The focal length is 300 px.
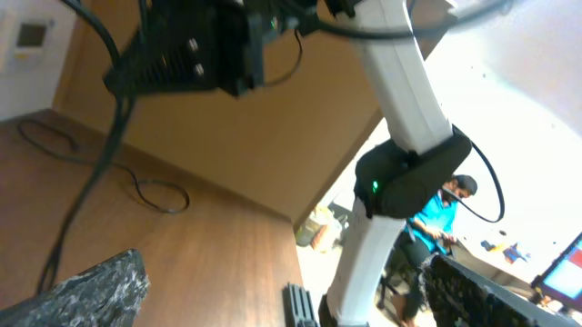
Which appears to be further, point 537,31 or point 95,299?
point 537,31

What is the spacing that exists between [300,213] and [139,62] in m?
0.867

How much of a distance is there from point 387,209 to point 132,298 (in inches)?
12.46

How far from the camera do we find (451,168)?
13.39 inches

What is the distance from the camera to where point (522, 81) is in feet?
7.342

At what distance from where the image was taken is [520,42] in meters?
2.128

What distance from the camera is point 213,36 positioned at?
0.220m

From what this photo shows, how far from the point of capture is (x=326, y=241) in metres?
2.757

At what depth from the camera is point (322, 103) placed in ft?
2.905

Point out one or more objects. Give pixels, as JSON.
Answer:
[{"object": "turquoise shirt", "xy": [446, 216]}]

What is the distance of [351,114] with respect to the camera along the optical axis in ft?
2.948

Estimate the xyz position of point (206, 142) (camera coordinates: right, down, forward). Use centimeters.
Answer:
(-26.1, -6.9, 91.1)

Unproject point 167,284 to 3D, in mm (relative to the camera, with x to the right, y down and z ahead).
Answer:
(-226, 220, 535)

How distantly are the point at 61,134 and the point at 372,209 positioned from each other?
81.0 centimetres

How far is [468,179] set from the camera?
227.2 cm

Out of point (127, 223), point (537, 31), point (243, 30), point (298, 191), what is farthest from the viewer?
point (537, 31)

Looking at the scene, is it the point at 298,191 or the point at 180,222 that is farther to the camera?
the point at 298,191

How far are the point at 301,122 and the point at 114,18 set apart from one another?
1.903ft
